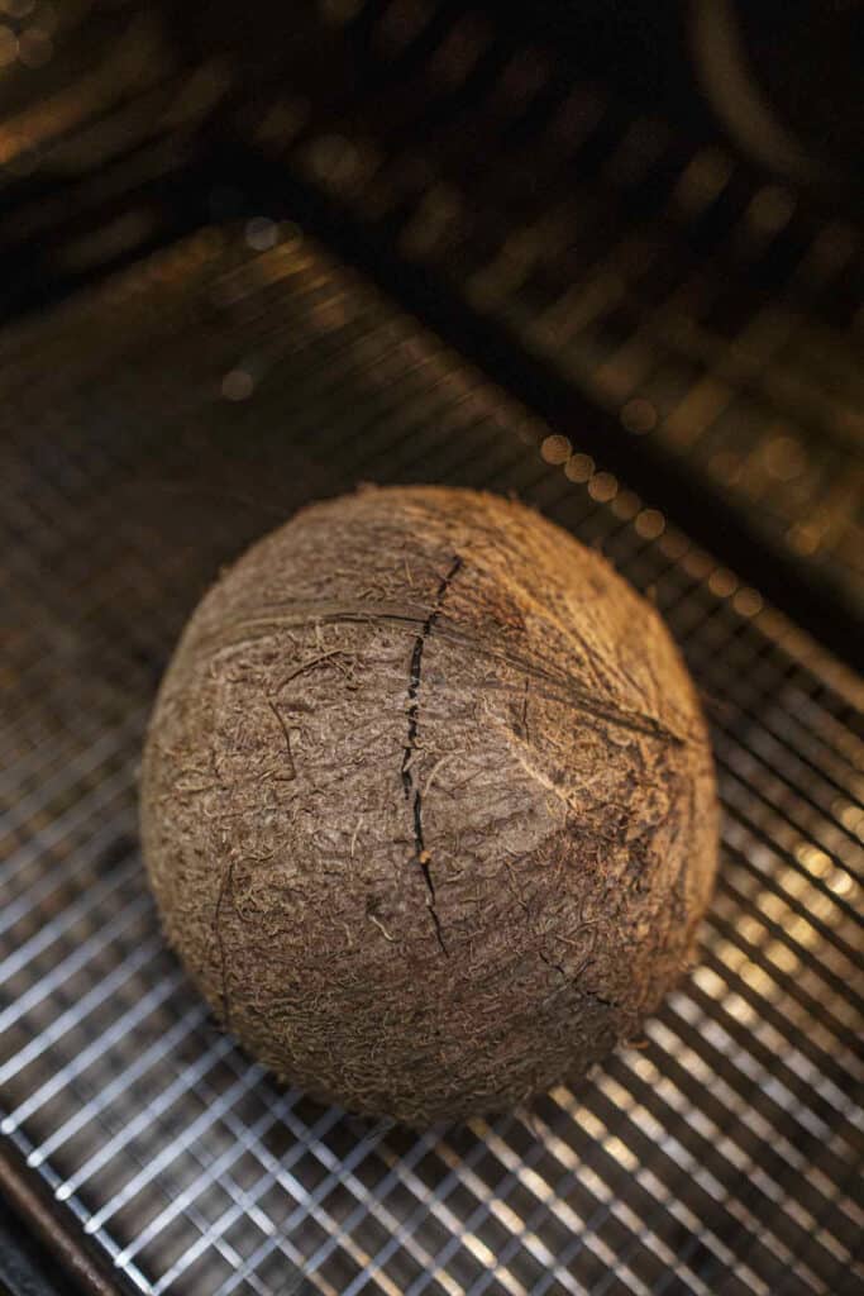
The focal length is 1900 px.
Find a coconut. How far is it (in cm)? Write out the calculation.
Position in the image: (426, 804)
Opposite edges: (390, 492), (468, 1115)
Size in the image = sqrt((468 - 390)^2 + (1115 - 492)^2) = 628 px
Physical size ≈ 11.5 cm
Depth = focal length * physical size / size in the image = 1900 * 11.5 / 628 = 34.8 cm
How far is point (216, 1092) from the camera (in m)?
0.42
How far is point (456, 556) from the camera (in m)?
0.36
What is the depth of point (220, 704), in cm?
35.5
